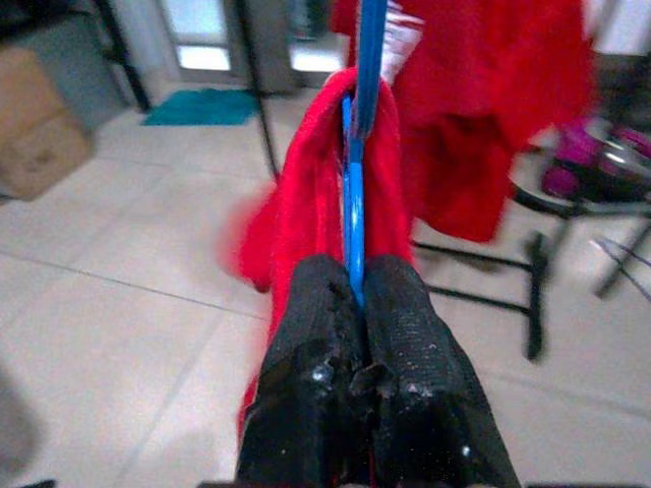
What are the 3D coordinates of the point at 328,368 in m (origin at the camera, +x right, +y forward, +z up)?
(0.000, 0.061, -0.019)

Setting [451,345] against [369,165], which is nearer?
[451,345]

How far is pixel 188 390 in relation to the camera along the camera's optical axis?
2.964ft

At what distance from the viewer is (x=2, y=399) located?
92.5 centimetres

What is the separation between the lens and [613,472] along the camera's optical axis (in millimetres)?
748

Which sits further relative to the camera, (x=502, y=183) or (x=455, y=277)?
(x=455, y=277)

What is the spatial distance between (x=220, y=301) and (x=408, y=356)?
1.058m

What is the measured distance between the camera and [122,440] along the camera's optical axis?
0.838m

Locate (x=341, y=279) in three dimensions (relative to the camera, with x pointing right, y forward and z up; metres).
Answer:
(0.003, 0.086, -0.008)

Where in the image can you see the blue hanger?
(357, 153)

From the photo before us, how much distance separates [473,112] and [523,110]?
7.7cm

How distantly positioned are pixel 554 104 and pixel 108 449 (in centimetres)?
103.6

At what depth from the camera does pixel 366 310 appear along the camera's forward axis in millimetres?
79

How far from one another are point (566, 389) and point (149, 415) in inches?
34.80

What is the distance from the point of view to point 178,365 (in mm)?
949

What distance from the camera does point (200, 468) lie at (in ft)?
2.594

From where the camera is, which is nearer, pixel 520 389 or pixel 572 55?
pixel 572 55

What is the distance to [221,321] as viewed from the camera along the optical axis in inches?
40.34
